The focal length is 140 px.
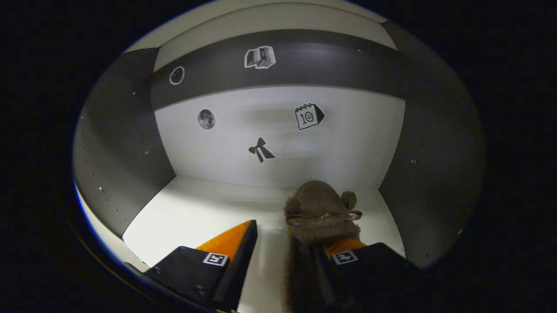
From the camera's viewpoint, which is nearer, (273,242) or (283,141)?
(273,242)

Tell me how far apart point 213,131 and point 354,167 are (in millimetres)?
255

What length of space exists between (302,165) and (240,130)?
4.72 inches

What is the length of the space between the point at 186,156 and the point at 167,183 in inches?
4.39

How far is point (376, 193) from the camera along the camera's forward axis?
0.745 feet

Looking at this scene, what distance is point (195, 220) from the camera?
18.6 centimetres

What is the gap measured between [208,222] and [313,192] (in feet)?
0.58

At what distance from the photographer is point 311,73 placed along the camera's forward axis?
0.15 m

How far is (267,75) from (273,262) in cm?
28.1

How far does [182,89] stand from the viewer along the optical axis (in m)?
0.17

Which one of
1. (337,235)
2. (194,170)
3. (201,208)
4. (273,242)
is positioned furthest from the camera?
(194,170)

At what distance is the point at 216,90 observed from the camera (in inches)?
6.89

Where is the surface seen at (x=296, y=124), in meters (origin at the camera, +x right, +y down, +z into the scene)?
(0.024, -0.058, 0.194)

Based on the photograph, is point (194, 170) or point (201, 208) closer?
point (201, 208)

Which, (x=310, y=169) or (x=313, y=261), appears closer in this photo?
(x=313, y=261)

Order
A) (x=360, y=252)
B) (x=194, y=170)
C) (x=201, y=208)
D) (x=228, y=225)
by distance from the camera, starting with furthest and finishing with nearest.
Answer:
(x=194, y=170), (x=201, y=208), (x=228, y=225), (x=360, y=252)

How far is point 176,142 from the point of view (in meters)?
0.24

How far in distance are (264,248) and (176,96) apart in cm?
32.5

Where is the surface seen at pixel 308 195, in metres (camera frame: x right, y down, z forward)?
(0.029, 0.041, 0.137)

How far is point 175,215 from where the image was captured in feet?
0.61

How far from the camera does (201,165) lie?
26.0cm

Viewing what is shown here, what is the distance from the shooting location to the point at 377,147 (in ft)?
0.63

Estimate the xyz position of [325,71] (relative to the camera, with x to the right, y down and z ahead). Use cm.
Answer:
(6.1, -13.7, 14.6)
